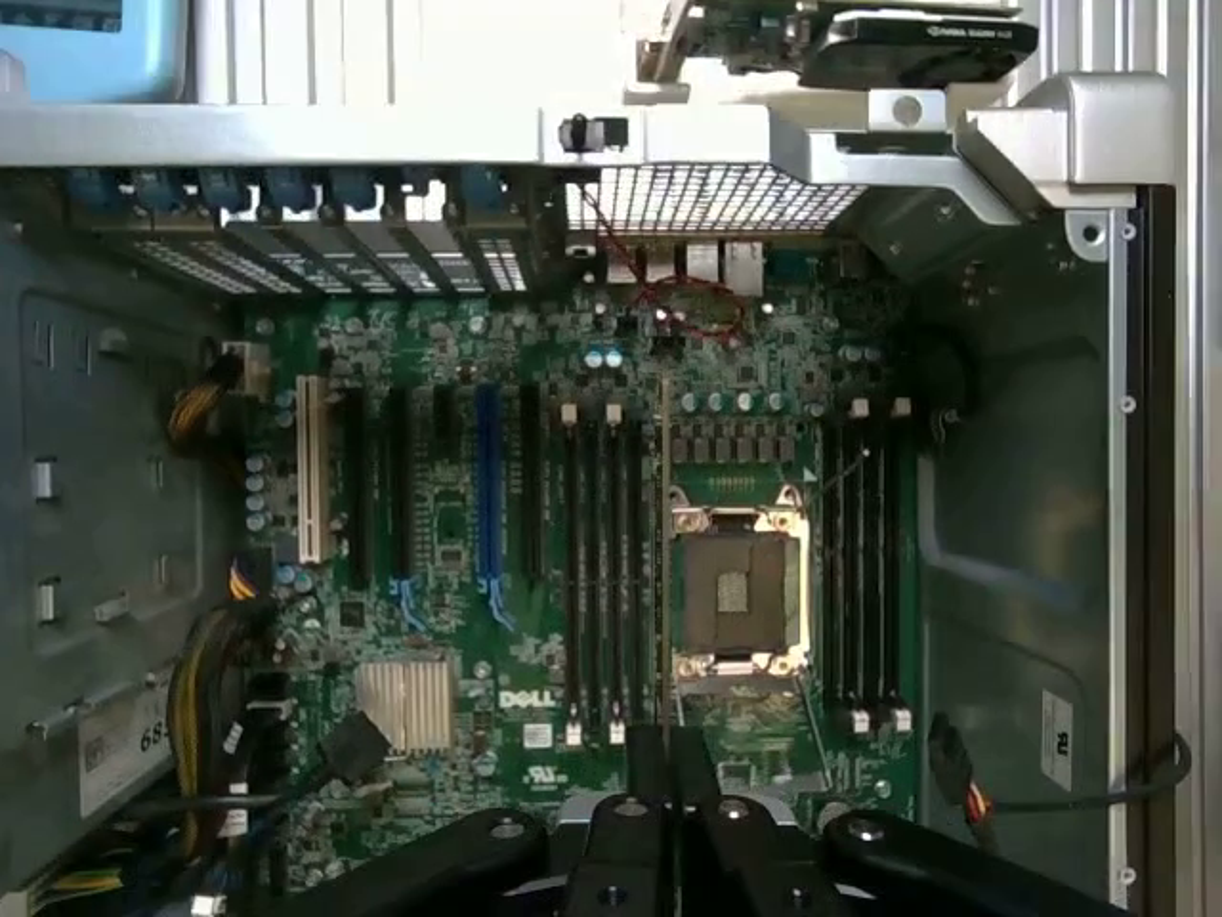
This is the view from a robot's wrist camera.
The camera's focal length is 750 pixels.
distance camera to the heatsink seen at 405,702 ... 35.8 cm
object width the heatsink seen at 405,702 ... 4.4 cm
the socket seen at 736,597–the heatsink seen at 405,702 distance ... 16.7 cm
